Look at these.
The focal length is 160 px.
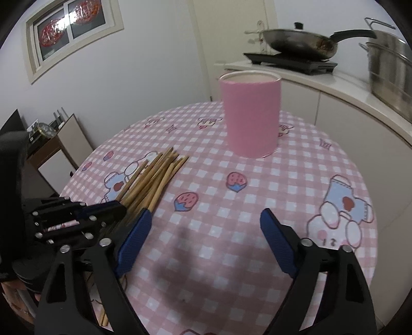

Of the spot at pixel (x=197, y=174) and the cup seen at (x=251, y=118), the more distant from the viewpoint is the spot at pixel (x=197, y=174).
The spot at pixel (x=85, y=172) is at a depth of twenty-eight centimetres.
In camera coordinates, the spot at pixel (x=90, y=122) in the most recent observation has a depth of one hundred twenty centimetres.
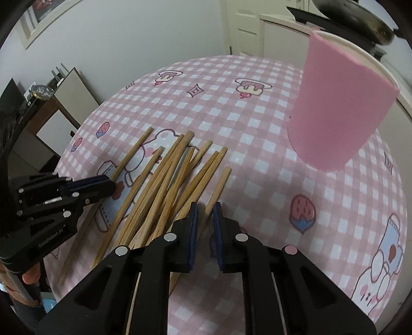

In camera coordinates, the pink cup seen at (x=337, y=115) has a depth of seven centimetres.
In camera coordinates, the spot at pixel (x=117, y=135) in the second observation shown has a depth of nineteen centimetres.
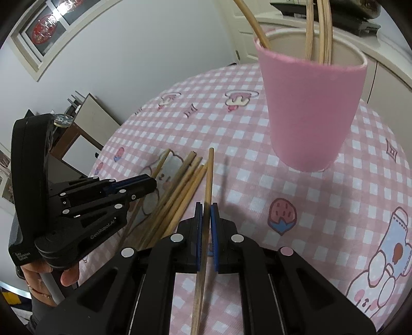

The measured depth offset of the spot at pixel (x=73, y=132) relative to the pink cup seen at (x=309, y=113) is sixty-two centimetres.
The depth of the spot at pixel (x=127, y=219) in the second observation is thirteen centimetres.
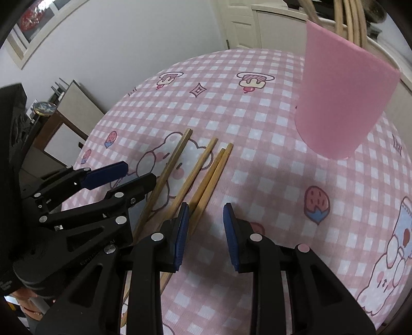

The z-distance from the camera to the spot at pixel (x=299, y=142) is thirteen centimetres.
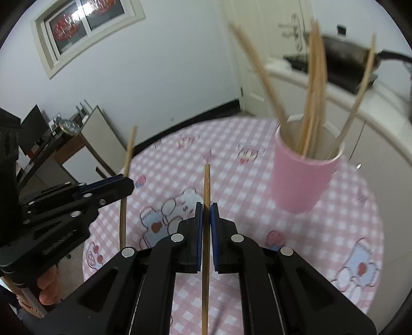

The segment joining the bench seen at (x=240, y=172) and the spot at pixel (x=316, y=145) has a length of fourteen centimetres.
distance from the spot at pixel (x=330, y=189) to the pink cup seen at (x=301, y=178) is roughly twelve centimetres
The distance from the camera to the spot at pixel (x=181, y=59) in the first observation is one hundred thirty-three centimetres.
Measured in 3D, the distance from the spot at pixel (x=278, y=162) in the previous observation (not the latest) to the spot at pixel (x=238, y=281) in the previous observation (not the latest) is ten centimetres.
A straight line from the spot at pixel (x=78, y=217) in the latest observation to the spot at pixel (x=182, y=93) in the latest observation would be one hundred fifty-seven centimetres long.
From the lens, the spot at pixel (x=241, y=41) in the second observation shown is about one hundred four centimetres away.
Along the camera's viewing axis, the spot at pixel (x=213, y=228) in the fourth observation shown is twelve centimetres out.
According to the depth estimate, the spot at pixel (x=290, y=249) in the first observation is seven centimetres from the camera.
